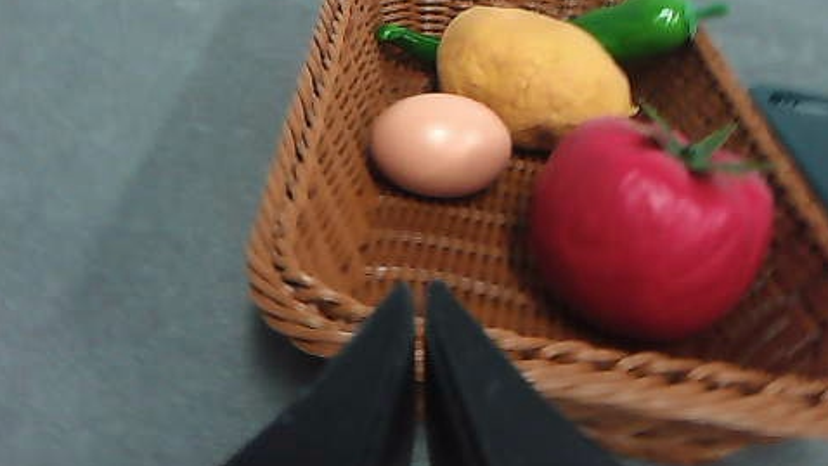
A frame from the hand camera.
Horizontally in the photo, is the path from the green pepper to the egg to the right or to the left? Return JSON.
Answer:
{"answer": "left"}
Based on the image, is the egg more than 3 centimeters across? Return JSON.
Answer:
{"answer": true}
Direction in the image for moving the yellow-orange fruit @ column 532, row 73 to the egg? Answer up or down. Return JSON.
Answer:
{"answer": "down"}
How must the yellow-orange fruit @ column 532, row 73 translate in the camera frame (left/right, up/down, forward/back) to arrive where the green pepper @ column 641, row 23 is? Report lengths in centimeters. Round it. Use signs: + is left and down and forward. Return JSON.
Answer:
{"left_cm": -6, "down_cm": -3, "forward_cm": 5}
